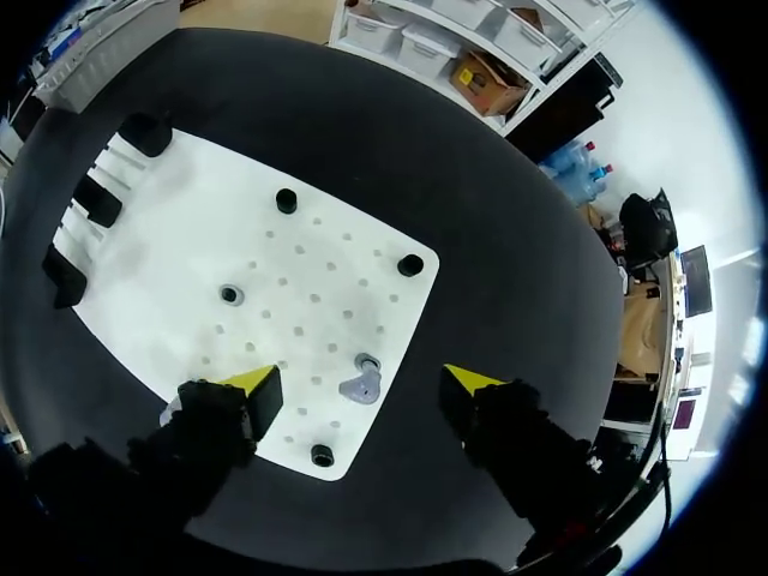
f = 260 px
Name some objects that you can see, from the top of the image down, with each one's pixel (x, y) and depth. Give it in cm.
cardboard box: [492, 88]; 91.6 cm
white perforated board: [217, 263]; 12.3 cm
gray round nut: [231, 294]; 11.5 cm
gray plastic peg: [364, 389]; 10.3 cm

